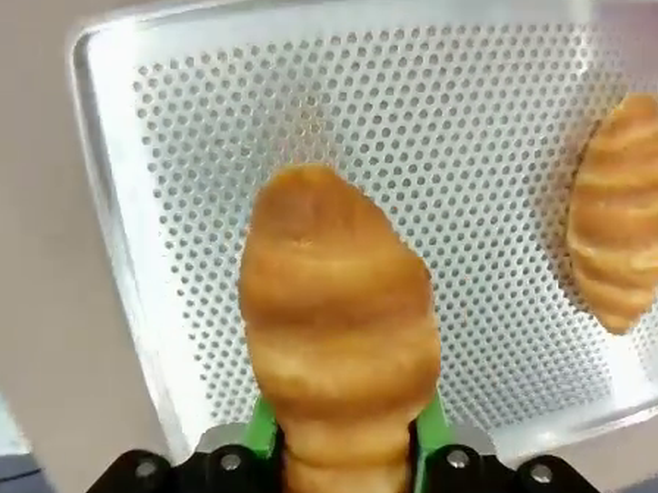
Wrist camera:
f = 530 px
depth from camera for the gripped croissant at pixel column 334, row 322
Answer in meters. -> 0.106 m
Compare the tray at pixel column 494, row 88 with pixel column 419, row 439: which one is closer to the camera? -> pixel column 419, row 439
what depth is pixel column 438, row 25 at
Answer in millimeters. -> 249 mm
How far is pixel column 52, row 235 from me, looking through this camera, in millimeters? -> 269 mm
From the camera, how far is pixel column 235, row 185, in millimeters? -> 270 mm
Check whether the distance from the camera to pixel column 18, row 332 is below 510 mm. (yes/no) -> yes
